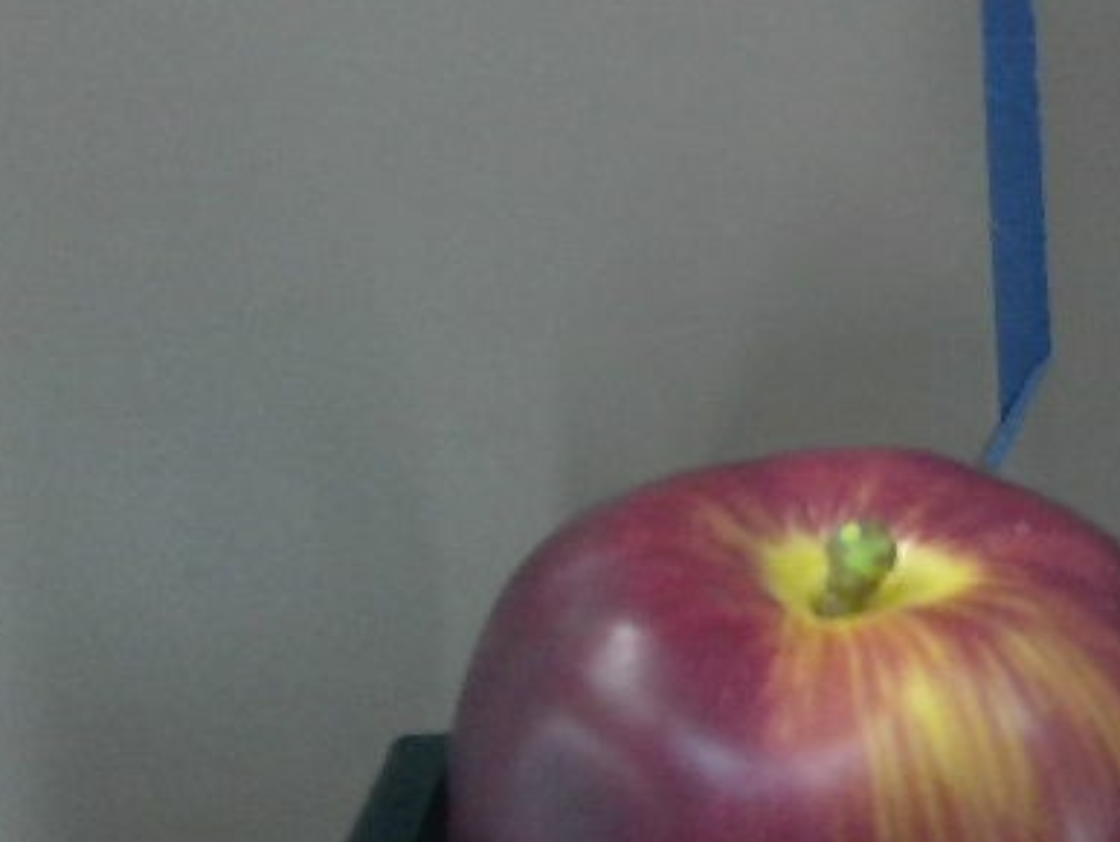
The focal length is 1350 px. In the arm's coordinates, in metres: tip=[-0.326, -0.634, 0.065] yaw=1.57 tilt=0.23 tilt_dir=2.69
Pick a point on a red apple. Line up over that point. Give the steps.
Red apple: pixel (837, 756)
Going straight down, the gripper lands at: (811, 775)
Offset right in the picture ~ -0.002 m
Offset up in the picture ~ 0.009 m
Picture right, in the arm's axes = (cos(yaw), sin(yaw)) = (cos(1.57), sin(1.57)) = (0.001, 1.000)
Picture up, in the arm's axes = (-sin(yaw), cos(yaw)) = (-1.000, 0.001)
Move = offset right * picture right + offset up * picture up = -0.002 * (0.001, 1.000) + 0.009 * (-1.000, 0.001) = (-0.009, -0.002) m
New position = tip + move = (-0.326, -0.634) + (-0.009, -0.002) = (-0.335, -0.636) m
Length of the move = sqrt((-0.009)**2 + (-0.002)**2) = 0.009 m
Lined up already (within 0.02 m)? 0.009 < 0.02, so yes
